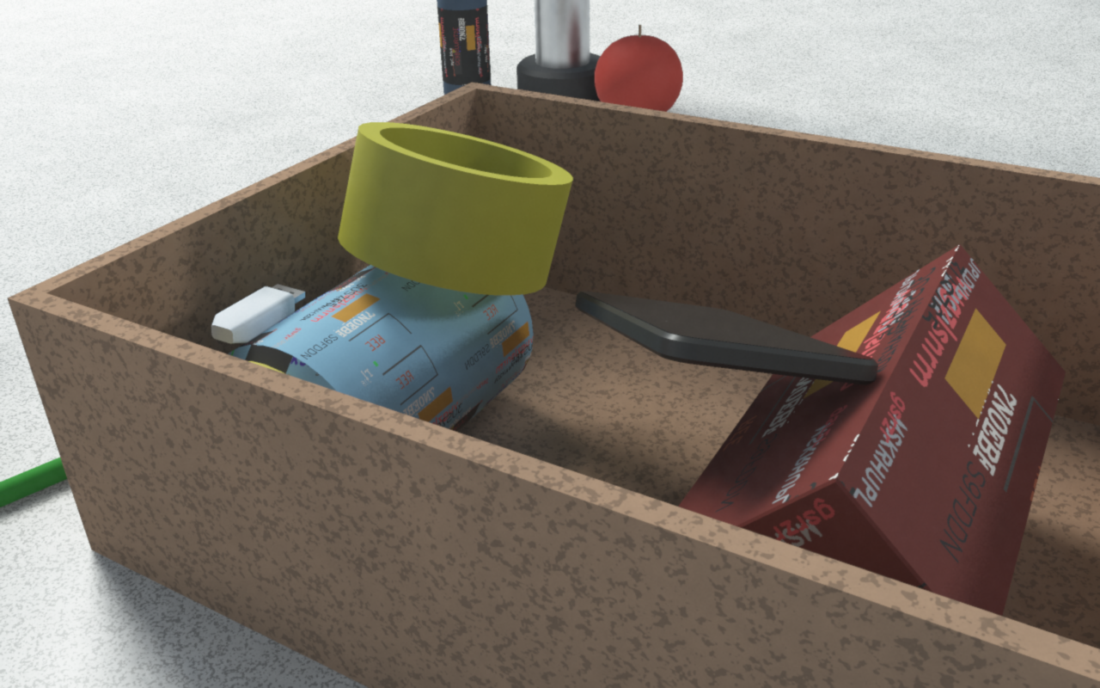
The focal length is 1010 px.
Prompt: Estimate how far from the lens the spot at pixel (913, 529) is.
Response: roughly 28.4cm

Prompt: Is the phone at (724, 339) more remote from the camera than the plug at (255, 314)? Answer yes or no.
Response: no

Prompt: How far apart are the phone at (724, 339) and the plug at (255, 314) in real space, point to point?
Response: roughly 19.4cm

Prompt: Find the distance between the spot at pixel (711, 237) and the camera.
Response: roughly 54.1cm

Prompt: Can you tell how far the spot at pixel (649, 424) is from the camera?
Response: roughly 48.9cm

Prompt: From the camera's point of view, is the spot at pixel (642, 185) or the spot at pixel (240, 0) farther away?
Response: the spot at pixel (240, 0)

